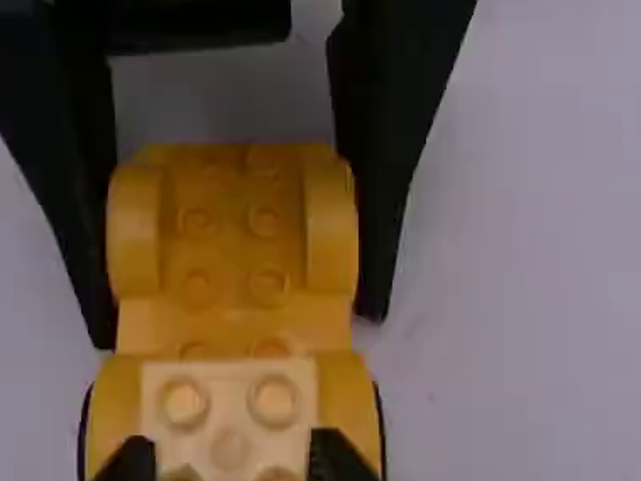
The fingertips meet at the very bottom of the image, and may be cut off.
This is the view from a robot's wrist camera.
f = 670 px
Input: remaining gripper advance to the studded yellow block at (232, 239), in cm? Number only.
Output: 6.4
